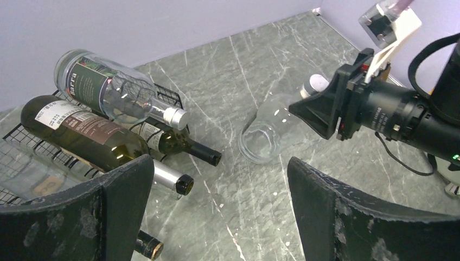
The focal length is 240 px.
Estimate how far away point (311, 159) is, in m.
0.524
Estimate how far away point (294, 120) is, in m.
0.424
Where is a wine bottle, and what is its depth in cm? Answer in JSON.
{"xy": [170, 141], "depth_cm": 46.3}
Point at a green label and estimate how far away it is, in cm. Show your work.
Pixel: (90, 75)
Edges: (81, 102), (97, 62)
Size in the image = sqrt((97 - 81)**2 + (102 - 62)**2) = 43 px
Real size ~ 7.1 cm
Distance = focal length * real size / size in the image = 240 * 7.1 / 43 = 39.6 cm
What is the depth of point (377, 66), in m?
0.244
